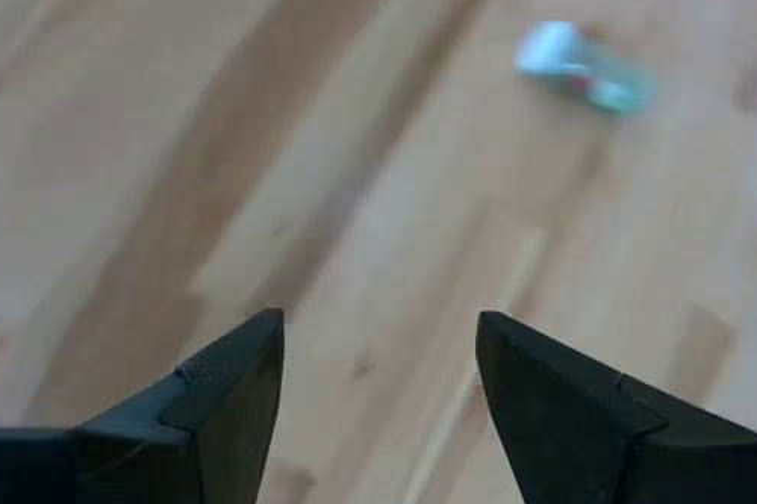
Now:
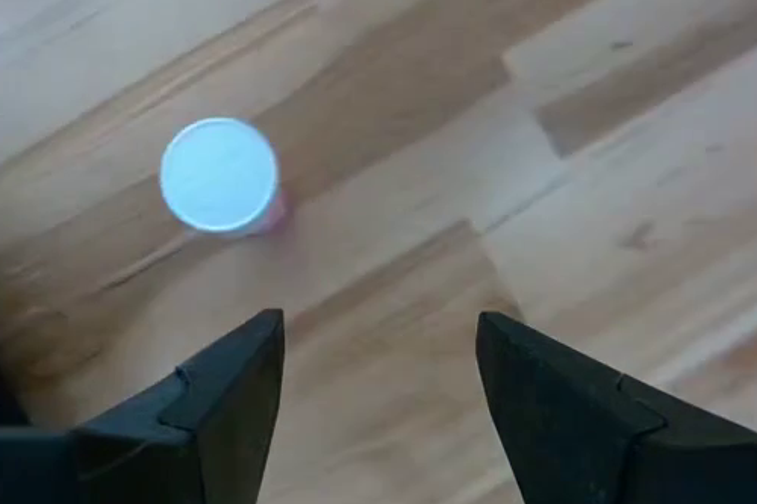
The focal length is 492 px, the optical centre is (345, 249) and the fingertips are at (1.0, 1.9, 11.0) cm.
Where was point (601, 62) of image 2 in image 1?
[270, 251]
